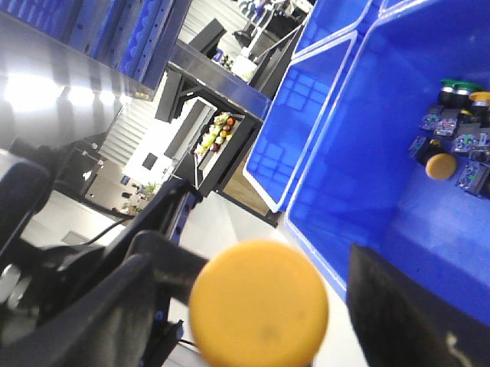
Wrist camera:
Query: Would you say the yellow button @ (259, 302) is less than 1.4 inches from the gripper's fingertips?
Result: yep
